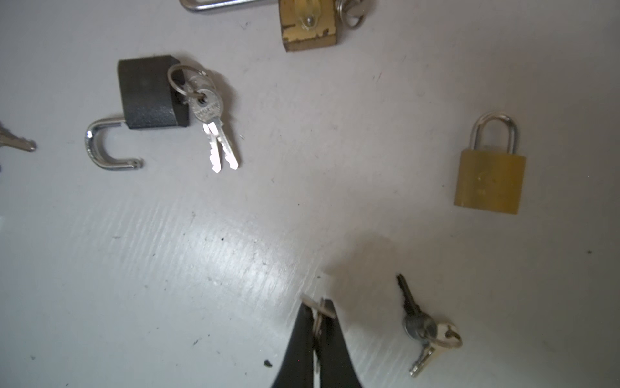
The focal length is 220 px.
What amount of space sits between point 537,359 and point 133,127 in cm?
22.7

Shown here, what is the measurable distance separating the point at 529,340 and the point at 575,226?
55 millimetres

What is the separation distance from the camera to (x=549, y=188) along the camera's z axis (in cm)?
10.2

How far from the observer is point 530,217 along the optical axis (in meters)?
0.103

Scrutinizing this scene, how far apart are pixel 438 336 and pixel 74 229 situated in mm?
206

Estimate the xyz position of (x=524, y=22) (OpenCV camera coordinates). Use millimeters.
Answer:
(96, -72, 101)

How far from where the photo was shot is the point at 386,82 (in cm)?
10.7

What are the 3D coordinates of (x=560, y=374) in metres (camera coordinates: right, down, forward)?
(0.116, 0.083, 0.103)

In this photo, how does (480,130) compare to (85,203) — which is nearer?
(480,130)

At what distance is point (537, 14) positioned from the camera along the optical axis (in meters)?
0.100

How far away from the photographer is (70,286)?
0.127m

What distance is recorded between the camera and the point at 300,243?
11.3 centimetres

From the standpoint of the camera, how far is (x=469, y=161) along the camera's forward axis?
10.1 centimetres

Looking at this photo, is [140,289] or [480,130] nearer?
[480,130]

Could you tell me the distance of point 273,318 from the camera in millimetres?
116

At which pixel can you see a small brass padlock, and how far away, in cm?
[489, 181], 9.6 cm

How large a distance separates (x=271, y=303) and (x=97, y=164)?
0.390ft
